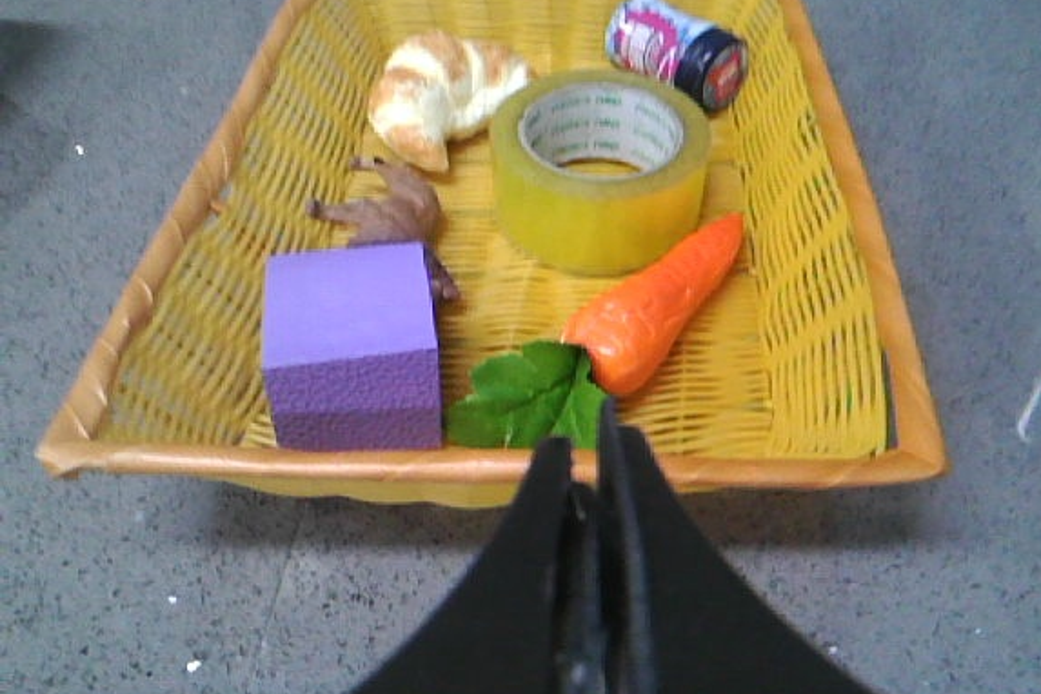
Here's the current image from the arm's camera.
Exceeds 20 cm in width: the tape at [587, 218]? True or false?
false
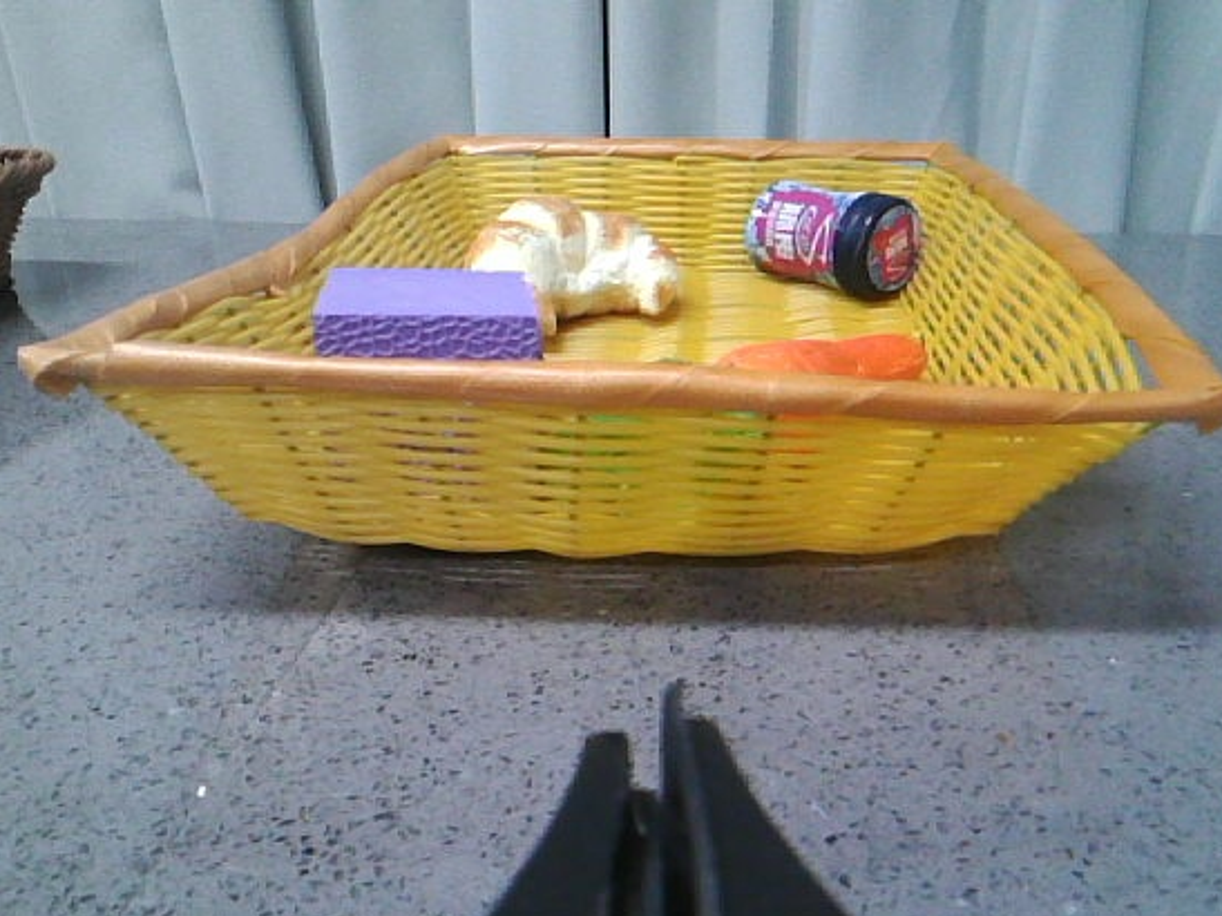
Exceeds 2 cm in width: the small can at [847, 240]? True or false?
true
